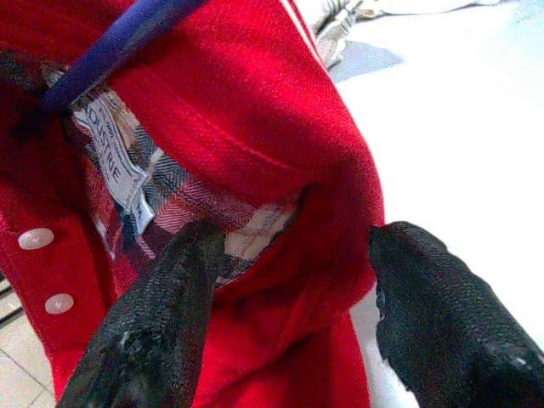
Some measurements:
Estimate the extra distance from the camera to the spot at pixel 314,277 compared with the spot at pixel 439,376. A rough figure will do. Use a full sentence.
Answer: From the viewpoint, the spot at pixel 314,277 is farther than the spot at pixel 439,376 by approximately 6 cm.
Estimate the extra distance from the camera to the spot at pixel 438,36 compared with the spot at pixel 532,165. A rough figure will do. Use a full sentence.
Answer: From the viewpoint, the spot at pixel 438,36 is farther than the spot at pixel 532,165 by approximately 18 cm.
Estimate the extra distance from the camera to the spot at pixel 387,65 compared with the spot at pixel 345,281. A rough figure will do. Use a full sentence.
Answer: From the viewpoint, the spot at pixel 387,65 is farther than the spot at pixel 345,281 by approximately 23 cm.
